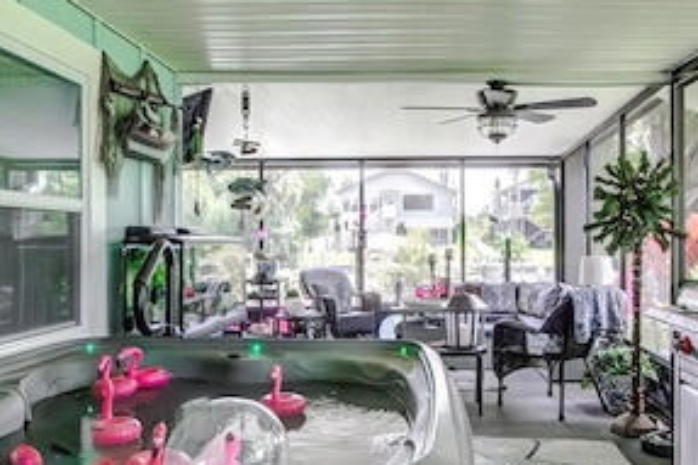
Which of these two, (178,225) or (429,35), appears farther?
(178,225)

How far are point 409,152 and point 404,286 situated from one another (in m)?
2.02

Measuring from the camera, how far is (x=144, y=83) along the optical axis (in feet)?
13.7

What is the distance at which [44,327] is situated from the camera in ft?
11.3

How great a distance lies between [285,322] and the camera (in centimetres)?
677

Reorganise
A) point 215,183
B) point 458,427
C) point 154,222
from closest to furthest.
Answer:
point 458,427 → point 154,222 → point 215,183

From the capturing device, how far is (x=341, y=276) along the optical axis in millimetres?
8917

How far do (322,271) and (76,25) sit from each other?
5.70m

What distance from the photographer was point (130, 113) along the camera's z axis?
402 cm

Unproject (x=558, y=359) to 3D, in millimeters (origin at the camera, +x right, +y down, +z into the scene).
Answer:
(1790, 1074, 5174)

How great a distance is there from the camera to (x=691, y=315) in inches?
122

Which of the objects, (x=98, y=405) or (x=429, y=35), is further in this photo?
(x=429, y=35)

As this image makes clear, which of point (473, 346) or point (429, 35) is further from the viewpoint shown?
point (473, 346)

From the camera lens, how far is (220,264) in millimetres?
7887

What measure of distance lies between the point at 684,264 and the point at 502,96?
1.89 metres

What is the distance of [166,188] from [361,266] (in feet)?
16.6

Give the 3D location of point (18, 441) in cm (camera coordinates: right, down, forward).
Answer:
(-122, 78, 247)

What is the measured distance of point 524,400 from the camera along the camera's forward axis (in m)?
5.65

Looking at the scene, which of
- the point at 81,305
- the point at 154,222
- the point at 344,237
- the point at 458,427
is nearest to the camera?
the point at 458,427

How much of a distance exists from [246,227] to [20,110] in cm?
511

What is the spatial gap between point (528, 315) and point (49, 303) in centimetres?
551

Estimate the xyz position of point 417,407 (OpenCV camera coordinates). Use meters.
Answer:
(0.30, 0.73, 2.59)

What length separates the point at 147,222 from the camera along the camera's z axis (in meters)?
4.50
